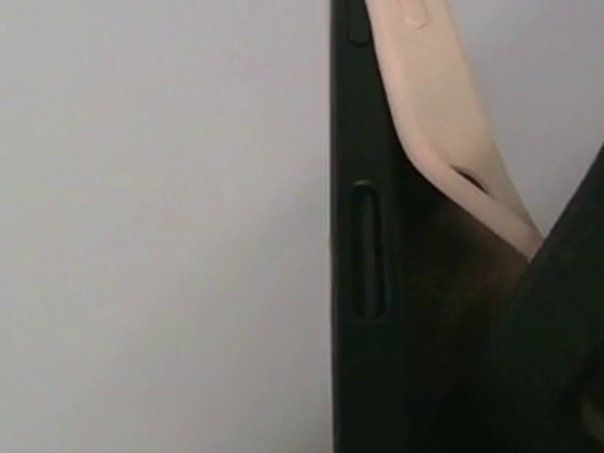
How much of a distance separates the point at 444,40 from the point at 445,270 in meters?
0.029

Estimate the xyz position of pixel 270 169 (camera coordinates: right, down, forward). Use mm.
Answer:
(-14, -26, 382)

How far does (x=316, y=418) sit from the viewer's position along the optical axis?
42.7 cm

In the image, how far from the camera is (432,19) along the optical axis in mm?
99

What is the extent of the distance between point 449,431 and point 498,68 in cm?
39.1

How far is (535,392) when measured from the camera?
0.234 feet

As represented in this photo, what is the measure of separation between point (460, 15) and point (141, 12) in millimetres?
173

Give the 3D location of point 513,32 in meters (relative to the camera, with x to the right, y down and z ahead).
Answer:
(0.117, -0.107, 0.444)

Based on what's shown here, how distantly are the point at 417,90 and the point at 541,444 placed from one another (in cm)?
4.2

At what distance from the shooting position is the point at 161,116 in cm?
35.0

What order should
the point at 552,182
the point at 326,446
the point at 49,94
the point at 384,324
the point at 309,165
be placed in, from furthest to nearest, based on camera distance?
1. the point at 552,182
2. the point at 326,446
3. the point at 309,165
4. the point at 49,94
5. the point at 384,324

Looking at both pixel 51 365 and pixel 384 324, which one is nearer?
pixel 384 324

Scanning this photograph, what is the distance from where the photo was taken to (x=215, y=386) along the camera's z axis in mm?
391

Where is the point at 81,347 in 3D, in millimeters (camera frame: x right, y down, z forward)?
(-94, 52, 353)

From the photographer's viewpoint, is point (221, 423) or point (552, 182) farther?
point (552, 182)

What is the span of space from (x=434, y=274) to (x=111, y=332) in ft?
0.957

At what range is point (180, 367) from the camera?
0.380 m

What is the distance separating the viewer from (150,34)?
341 millimetres

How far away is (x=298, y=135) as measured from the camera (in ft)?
1.269

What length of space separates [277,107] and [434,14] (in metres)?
0.281

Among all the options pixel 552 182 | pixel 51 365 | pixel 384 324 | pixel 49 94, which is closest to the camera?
pixel 384 324

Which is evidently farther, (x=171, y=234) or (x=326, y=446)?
(x=326, y=446)

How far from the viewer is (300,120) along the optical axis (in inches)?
15.20
